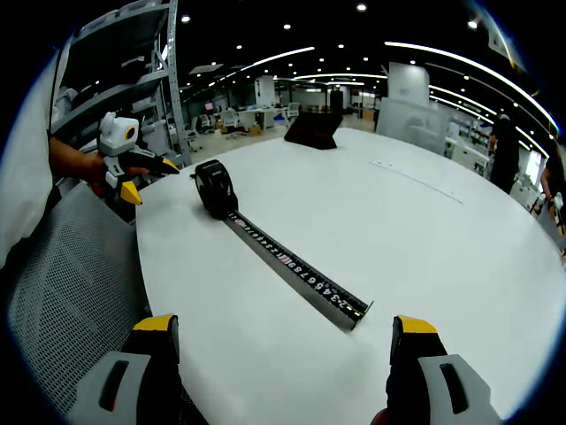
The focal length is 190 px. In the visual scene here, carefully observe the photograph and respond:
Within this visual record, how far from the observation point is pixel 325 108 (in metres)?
5.04

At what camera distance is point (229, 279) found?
195 mm

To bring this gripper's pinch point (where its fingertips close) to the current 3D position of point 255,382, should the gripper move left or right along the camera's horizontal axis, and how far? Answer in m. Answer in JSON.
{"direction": "left", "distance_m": 0.028}

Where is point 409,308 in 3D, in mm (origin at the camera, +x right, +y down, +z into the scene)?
(129, 87, 149)

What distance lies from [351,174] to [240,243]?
298 millimetres

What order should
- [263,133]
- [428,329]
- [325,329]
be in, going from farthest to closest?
[263,133] > [325,329] > [428,329]

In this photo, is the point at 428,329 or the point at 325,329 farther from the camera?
the point at 325,329

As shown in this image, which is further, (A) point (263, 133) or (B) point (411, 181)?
(A) point (263, 133)

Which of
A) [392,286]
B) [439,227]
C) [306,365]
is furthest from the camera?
[439,227]

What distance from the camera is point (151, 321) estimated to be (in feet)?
0.28

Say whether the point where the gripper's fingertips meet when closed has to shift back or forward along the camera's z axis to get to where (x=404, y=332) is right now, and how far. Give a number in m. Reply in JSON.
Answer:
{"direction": "back", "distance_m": 0.047}

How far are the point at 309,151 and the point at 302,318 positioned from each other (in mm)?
503

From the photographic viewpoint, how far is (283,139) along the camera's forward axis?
0.71 m

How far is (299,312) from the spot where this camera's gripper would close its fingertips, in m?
0.04

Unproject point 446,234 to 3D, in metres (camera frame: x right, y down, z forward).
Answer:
(0.271, 0.015, 0.230)

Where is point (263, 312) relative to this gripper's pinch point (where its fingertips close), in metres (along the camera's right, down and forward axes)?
(-0.024, 0.021, 0.037)

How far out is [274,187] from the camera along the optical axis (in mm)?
363

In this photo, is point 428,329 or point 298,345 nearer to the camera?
point 428,329

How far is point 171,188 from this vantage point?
420 millimetres

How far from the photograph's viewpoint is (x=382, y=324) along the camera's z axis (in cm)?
14.1

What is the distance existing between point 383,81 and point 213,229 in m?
6.51

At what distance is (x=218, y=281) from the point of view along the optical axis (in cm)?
19.3

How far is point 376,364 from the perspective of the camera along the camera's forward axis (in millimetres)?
113

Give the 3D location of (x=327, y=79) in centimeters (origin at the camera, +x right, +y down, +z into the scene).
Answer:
(142.1, -490.0, 477.3)

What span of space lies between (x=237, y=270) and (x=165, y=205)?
26.4 cm

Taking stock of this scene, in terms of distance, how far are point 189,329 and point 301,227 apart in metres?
0.19

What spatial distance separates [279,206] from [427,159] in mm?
656
